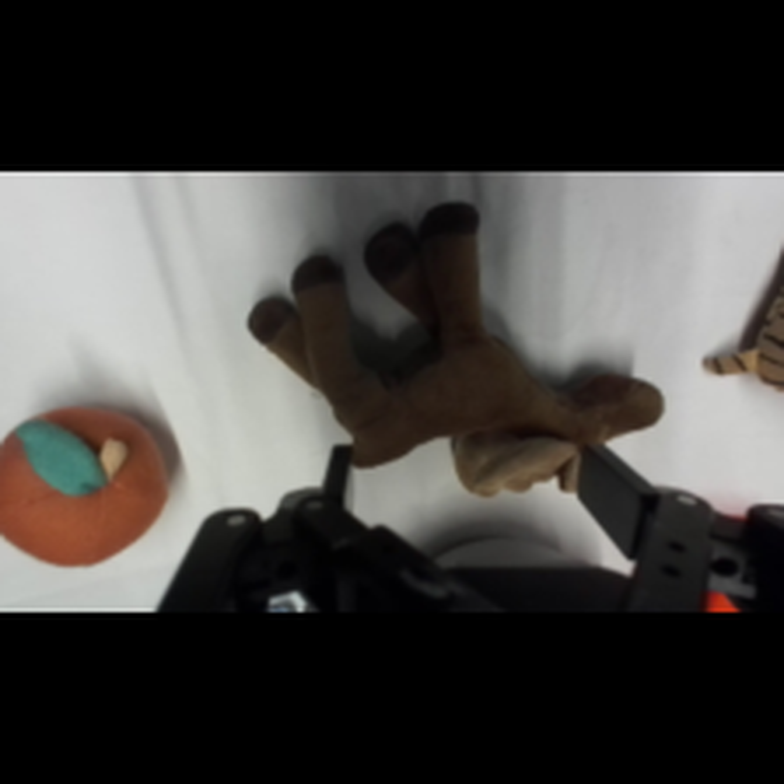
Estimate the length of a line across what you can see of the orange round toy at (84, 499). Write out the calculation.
Actual size ≈ 9.0 cm
Edge pixels: (84, 411), (84, 565)
Size in pixels = 565 - 411 = 154 px
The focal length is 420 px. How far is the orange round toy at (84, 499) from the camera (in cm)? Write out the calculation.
Depth = focal length · actual size / size in pixels = 420 · 9.0 / 154 = 24.5 cm
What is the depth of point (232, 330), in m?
0.265
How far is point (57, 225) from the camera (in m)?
0.241
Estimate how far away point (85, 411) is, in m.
0.246
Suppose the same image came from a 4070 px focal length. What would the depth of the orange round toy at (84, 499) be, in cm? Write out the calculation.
Depth = focal length · actual size / size in pixels = 4070 · 9.0 / 154 = 237.9 cm
